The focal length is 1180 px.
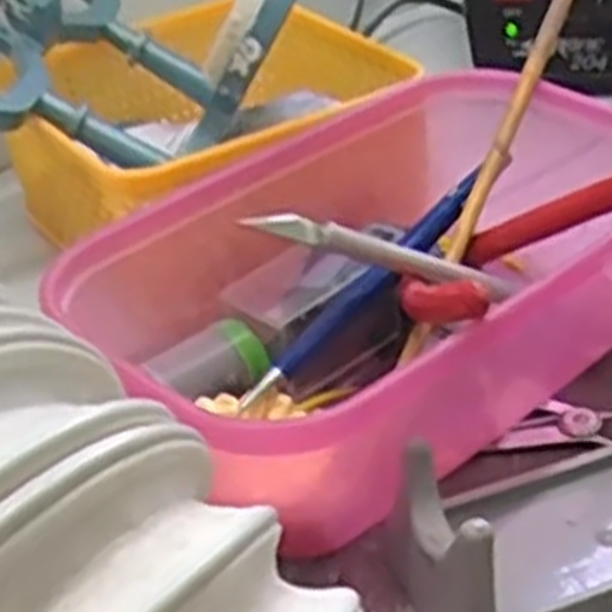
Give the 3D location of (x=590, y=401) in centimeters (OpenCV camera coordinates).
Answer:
(9.2, 3.1, 37.3)

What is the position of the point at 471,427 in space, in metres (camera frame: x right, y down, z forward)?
(0.050, 0.036, 0.350)

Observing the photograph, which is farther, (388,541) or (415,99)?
(415,99)

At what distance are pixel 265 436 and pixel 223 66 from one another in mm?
185

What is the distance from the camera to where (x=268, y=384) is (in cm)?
34.5

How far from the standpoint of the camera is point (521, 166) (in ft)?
1.414

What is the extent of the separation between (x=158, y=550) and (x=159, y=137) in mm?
422

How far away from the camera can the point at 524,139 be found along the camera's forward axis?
42.4 centimetres

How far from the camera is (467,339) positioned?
0.301m

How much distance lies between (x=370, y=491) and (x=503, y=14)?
1.063 ft

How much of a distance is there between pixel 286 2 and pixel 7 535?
34.7 centimetres

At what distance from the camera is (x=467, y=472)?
35.7 centimetres

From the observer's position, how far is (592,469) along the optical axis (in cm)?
33.7

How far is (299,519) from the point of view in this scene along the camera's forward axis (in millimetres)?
313

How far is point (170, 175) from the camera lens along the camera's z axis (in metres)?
0.403

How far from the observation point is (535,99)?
16.24 inches

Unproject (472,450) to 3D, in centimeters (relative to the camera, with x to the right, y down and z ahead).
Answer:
(5.1, 4.4, 35.2)

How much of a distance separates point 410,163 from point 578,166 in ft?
0.227
